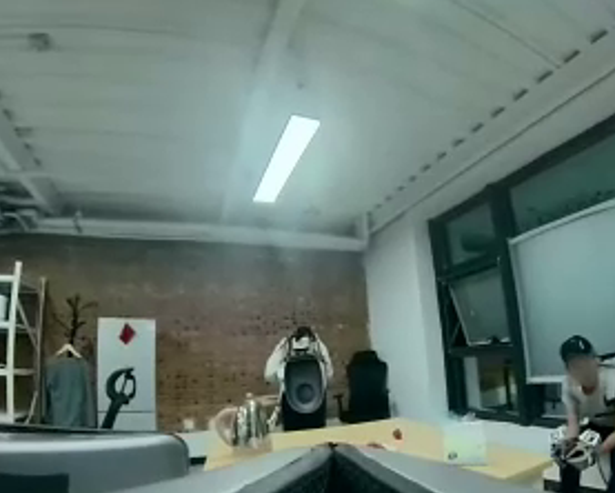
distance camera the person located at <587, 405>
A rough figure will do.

approx. 1.29 m

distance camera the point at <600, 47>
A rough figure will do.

approx. 1.52 m

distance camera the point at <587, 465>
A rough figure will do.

approx. 1.03 m

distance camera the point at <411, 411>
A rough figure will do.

approx. 3.12 m

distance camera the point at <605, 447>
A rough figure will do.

approx. 1.08 m

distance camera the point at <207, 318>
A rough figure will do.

approx. 3.59 m

